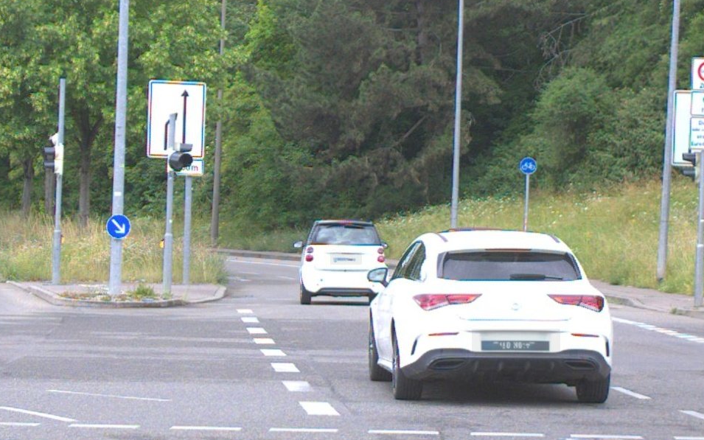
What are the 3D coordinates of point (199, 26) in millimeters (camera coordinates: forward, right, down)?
(62374, -3769, -4767)

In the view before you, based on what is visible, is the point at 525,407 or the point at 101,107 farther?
the point at 101,107

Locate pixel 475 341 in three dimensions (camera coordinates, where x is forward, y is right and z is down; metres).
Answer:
(20.12, 0.97, 0.96)

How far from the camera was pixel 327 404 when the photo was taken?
67.9 ft

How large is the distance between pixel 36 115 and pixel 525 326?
43.2 meters

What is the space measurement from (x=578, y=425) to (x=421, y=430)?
1.47 m

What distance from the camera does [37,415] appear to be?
18.7m

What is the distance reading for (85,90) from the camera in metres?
52.1

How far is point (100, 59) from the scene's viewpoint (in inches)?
2384

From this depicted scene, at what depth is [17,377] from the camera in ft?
76.8

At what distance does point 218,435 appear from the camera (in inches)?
687

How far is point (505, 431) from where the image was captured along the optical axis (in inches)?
718

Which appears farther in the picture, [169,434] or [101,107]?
[101,107]

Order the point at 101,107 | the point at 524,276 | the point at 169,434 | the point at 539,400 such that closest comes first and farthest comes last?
the point at 169,434 → the point at 524,276 → the point at 539,400 → the point at 101,107

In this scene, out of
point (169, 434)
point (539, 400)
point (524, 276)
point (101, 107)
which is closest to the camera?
point (169, 434)

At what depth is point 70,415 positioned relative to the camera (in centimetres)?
1882

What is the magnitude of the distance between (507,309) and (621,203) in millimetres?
60283

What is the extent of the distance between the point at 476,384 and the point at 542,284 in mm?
1103

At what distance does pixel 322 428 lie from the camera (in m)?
18.2

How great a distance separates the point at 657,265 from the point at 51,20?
1576cm

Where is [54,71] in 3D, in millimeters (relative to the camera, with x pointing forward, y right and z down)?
(60738, -7186, -3579)

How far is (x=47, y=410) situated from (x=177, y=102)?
34.0 meters
